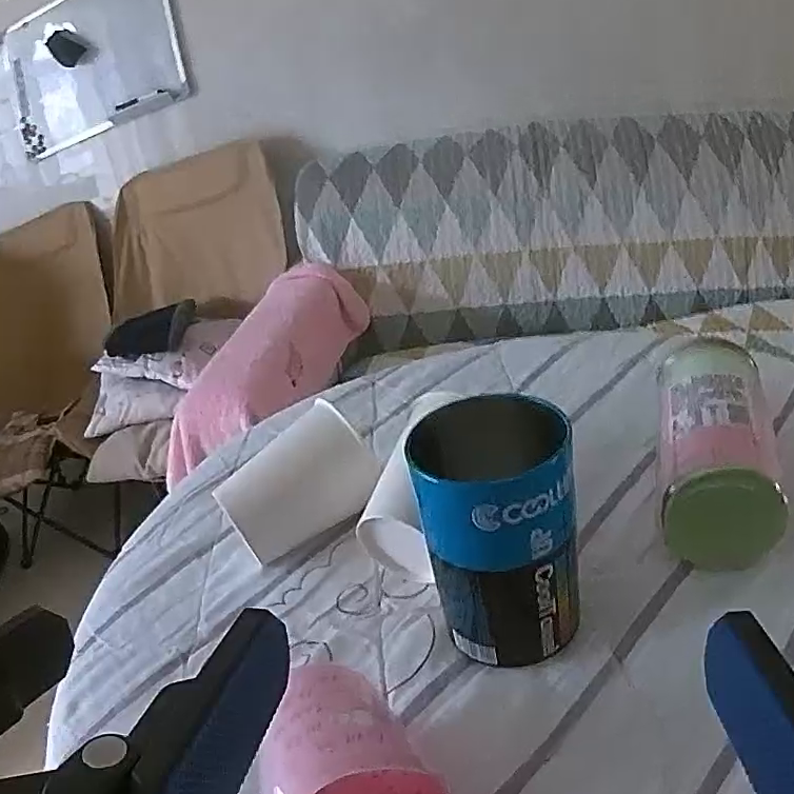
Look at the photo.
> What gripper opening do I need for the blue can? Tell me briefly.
60 millimeters or so.
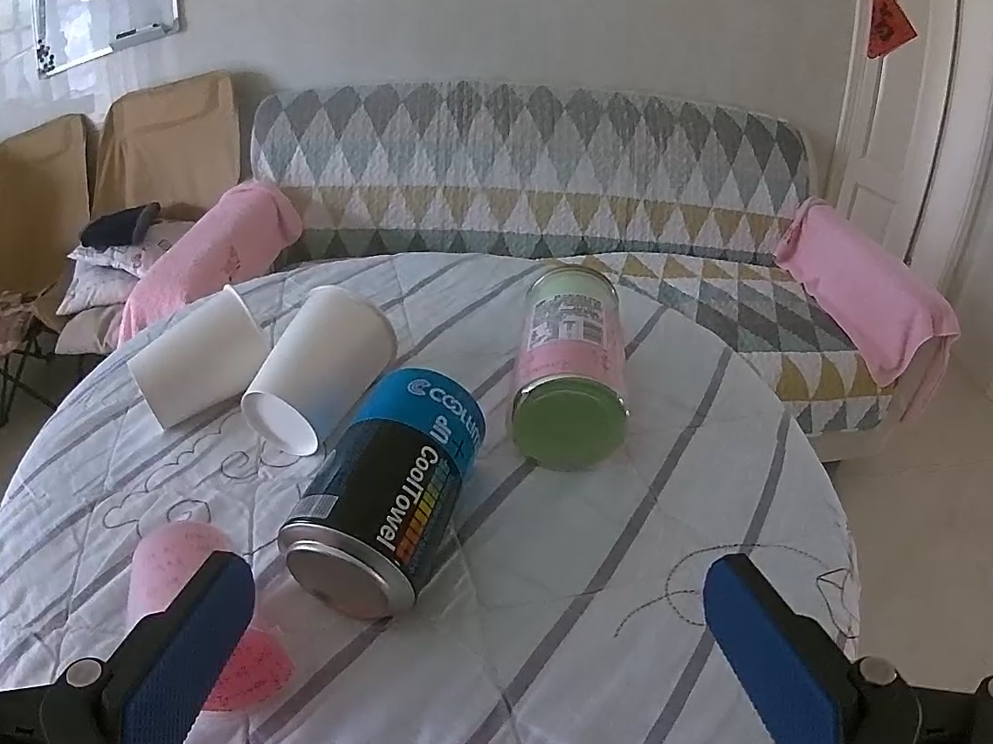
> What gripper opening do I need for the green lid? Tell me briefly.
61 millimeters or so.
